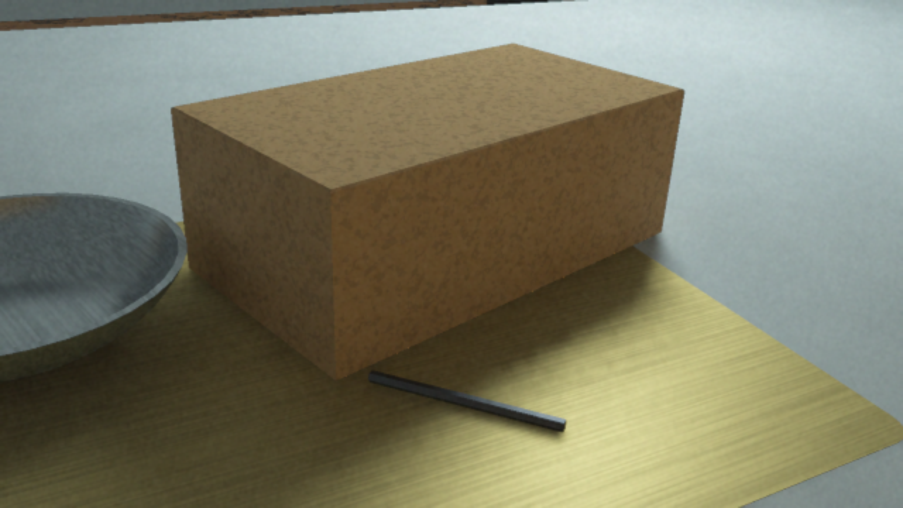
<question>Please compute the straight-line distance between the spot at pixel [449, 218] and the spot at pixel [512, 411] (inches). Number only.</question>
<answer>3</answer>
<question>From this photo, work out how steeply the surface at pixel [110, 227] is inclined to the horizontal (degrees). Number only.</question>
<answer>51</answer>
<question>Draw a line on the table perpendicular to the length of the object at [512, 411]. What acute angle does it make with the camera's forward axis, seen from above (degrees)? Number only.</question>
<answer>21</answer>
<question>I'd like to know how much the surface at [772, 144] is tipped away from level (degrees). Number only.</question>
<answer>0</answer>
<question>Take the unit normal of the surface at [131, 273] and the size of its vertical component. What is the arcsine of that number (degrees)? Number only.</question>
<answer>53</answer>
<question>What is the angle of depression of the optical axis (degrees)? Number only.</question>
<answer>27</answer>
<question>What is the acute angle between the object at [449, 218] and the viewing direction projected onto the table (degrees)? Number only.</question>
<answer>46</answer>
